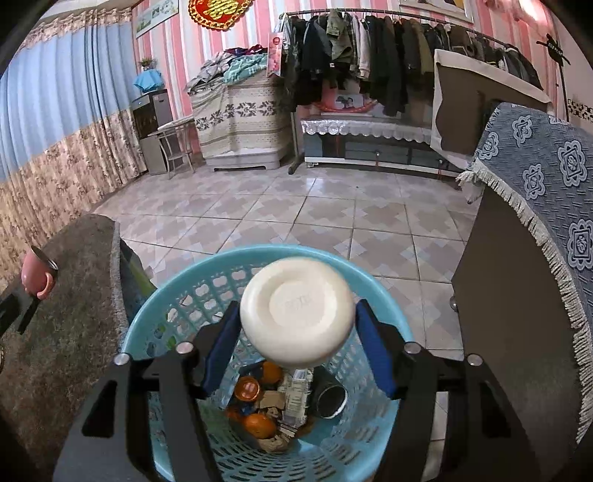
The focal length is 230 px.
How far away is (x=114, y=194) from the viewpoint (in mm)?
2021

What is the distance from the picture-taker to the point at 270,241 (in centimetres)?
106.4

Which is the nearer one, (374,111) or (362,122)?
(362,122)

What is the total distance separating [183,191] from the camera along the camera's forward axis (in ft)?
5.579

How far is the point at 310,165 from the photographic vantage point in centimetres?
179.9

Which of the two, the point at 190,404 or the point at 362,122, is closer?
the point at 190,404

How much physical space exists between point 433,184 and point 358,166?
2.012ft

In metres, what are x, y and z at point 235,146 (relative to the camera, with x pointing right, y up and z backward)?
(-0.512, 0.804, -1.726)

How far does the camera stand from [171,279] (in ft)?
0.686

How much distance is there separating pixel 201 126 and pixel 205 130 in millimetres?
61

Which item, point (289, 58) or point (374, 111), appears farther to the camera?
point (374, 111)

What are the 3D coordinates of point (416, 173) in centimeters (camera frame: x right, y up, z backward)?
(93.2, 55.0, -157.2)

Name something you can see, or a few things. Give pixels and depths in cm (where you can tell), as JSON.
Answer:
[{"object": "wall", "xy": [182, 48]}, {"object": "basket", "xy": [148, 326], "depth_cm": 17.6}, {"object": "cream-white round container", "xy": [296, 326], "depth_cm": 9.8}]

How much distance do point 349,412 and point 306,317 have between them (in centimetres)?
23.1

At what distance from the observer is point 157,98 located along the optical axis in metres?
1.805

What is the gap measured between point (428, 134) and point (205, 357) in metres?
1.817

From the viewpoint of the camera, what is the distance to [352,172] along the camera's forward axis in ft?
5.418

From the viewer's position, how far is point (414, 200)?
4.198 ft
